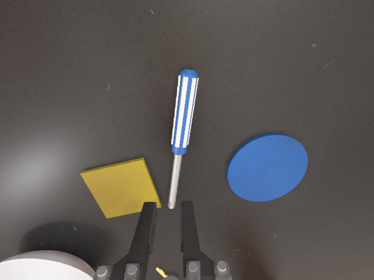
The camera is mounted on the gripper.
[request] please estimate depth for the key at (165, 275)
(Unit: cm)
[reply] 27.0 cm
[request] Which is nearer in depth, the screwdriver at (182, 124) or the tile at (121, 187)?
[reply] the screwdriver
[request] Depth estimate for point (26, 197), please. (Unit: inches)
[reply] 7.8 in
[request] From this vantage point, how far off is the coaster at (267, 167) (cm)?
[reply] 19.2 cm
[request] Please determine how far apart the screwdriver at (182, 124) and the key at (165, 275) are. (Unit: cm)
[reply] 24.4 cm
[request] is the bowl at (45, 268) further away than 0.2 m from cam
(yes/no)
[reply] yes
